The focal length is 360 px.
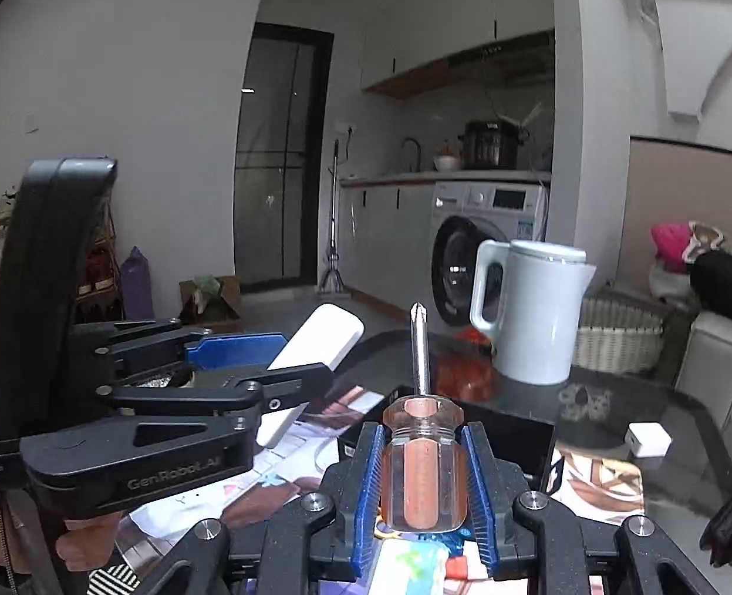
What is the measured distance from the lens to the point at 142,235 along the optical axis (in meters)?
1.574

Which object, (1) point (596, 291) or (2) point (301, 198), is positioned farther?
(2) point (301, 198)

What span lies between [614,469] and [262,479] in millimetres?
396

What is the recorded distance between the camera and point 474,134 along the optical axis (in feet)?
5.059

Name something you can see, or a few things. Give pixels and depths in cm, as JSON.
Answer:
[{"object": "screwdriver", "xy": [421, 460], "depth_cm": 10.1}, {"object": "white kettle", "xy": [535, 313], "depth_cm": 52.2}]

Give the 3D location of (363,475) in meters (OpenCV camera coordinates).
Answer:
(-0.002, 0.047, 0.087)

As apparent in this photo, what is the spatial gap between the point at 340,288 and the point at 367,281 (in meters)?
0.359

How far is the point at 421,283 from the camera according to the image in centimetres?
204.0

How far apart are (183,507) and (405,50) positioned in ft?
8.820

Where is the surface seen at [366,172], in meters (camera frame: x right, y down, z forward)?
(-0.019, -1.002, 2.788)

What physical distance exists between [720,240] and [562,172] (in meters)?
0.712

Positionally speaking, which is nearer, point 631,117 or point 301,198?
point 631,117

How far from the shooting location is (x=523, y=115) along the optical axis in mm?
1790

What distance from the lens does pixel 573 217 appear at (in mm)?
1130

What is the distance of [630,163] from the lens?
1.297m

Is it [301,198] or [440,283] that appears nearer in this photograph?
[440,283]

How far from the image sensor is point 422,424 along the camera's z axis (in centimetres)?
11.0

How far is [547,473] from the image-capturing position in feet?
0.755
